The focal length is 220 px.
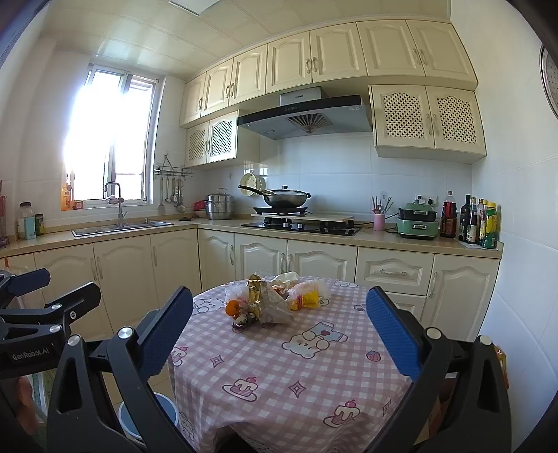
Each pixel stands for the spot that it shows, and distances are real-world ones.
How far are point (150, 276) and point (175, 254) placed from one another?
10.48 inches

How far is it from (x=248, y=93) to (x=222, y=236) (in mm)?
1152

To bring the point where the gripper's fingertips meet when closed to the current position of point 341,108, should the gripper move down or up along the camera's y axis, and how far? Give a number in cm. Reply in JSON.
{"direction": "up", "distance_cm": 73.7}

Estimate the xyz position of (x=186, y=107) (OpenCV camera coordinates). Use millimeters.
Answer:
(-980, -1273, 1893)

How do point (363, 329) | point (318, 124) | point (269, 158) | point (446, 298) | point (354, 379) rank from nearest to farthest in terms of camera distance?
point (354, 379)
point (363, 329)
point (446, 298)
point (318, 124)
point (269, 158)

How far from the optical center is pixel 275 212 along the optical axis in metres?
1.505

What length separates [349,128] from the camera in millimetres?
1446

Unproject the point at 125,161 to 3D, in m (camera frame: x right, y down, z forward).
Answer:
(-1.501, -0.638, 1.660)

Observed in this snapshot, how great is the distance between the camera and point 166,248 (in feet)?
4.635

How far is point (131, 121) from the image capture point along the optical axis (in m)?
1.615

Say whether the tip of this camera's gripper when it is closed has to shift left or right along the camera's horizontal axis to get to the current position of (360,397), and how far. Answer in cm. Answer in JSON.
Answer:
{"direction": "right", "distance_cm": 11.6}

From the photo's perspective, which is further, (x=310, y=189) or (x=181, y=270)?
(x=310, y=189)

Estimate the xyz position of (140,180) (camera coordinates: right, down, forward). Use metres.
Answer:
(-1.408, -0.470, 1.839)

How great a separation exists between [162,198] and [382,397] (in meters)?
2.216

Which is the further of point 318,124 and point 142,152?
point 142,152

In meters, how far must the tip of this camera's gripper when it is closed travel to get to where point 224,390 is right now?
0.249

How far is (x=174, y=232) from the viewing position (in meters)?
1.476

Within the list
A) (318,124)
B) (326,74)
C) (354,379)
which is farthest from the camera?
(318,124)

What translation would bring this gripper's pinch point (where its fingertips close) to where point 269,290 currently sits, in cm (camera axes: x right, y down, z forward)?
(-1.9, 9.1, 29.1)

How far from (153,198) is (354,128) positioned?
1884 millimetres

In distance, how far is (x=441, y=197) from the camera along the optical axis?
120.7 cm

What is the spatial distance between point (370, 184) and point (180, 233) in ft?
4.870

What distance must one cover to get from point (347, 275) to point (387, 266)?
0.222 m

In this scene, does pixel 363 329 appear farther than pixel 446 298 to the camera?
No

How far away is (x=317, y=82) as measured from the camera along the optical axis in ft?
3.893

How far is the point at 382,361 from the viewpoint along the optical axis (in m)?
0.289

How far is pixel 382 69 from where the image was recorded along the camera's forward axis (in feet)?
3.130
